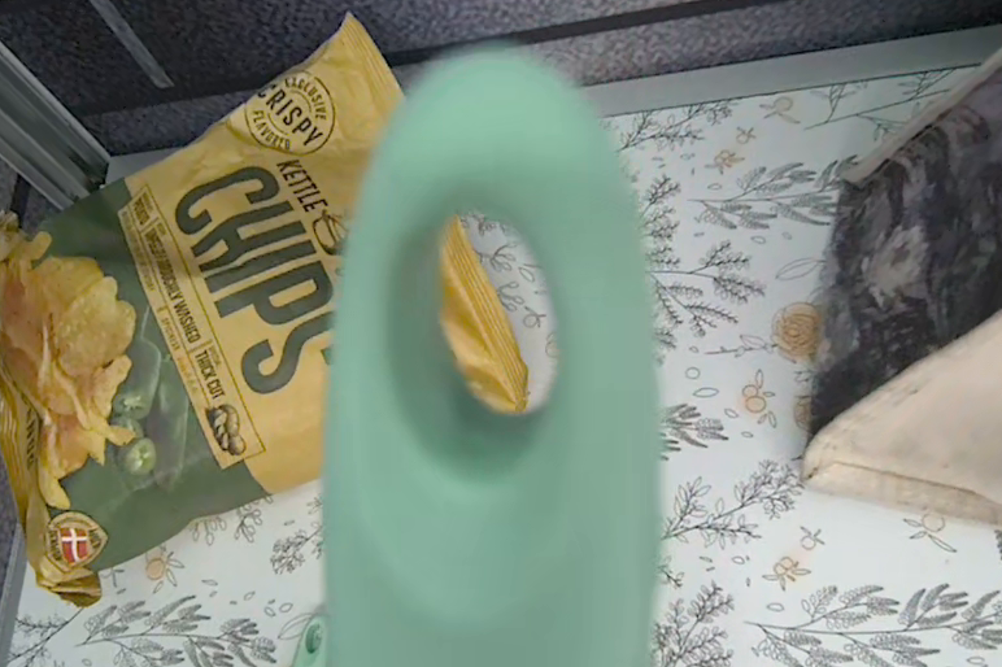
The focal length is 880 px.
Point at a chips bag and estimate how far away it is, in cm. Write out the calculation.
Pixel: (170, 317)
Opposite edges: (130, 175), (303, 484)
Apparent size = √((303 - 130)² + (484 - 175)²) = 354 px
True size ≈ 17.0 cm
Depth = focal length · true size / apparent size = 880 · 17.0 / 354 = 42.3 cm
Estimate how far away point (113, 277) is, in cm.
39.9
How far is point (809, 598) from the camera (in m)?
0.379
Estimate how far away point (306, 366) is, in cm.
40.1
